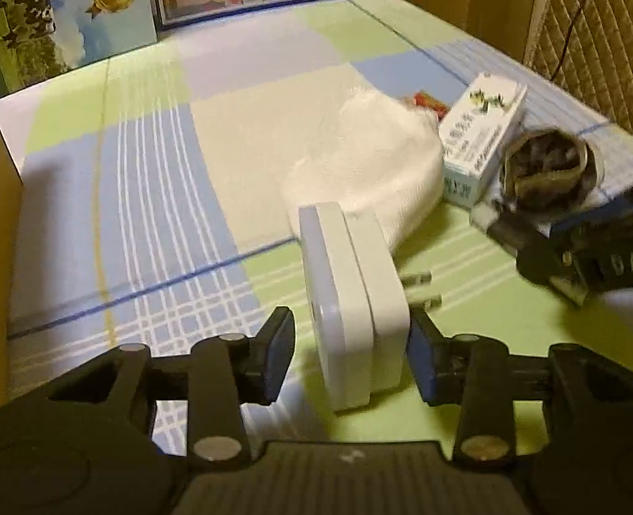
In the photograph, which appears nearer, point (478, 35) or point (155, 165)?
point (155, 165)

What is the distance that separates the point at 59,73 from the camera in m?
0.407

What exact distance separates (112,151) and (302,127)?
0.141 meters

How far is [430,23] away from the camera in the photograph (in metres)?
0.443

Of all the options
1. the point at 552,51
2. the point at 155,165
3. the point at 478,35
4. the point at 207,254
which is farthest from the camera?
the point at 478,35

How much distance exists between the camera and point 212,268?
0.231 metres

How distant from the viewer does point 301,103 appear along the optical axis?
33.5cm

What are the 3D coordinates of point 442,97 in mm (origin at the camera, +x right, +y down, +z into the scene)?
(99, -125, 335)

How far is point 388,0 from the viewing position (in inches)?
19.76

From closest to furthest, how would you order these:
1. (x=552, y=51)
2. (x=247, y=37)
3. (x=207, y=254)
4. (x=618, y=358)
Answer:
1. (x=618, y=358)
2. (x=207, y=254)
3. (x=247, y=37)
4. (x=552, y=51)

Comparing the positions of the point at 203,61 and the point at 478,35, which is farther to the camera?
the point at 478,35

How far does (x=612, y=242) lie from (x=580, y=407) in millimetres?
85

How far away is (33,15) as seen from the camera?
348 millimetres

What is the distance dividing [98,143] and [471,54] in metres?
0.343

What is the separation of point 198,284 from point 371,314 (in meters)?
0.118

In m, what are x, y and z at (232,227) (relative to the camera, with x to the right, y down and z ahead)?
(-0.046, -0.016, 0.250)

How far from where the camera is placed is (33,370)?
191mm

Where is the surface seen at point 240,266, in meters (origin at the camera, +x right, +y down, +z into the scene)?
(-0.039, 0.005, 0.232)

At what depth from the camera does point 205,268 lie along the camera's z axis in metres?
0.232

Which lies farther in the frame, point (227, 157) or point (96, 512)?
point (227, 157)

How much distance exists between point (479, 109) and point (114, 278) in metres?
0.243

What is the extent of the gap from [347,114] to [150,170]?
142 millimetres

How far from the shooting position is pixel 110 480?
55 mm
